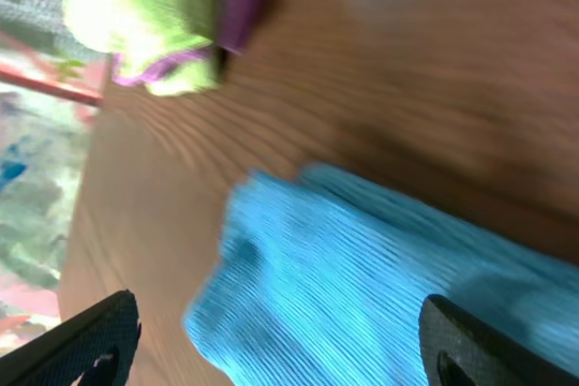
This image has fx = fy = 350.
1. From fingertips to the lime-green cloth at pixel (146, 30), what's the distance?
23.0 cm away.
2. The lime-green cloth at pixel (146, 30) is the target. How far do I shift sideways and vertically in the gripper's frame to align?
The gripper should go 9.3 cm left and 7.3 cm up.
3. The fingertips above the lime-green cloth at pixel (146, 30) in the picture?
No.
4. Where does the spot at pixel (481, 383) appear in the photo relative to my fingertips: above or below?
In the photo, the spot at pixel (481, 383) is below the fingertips.
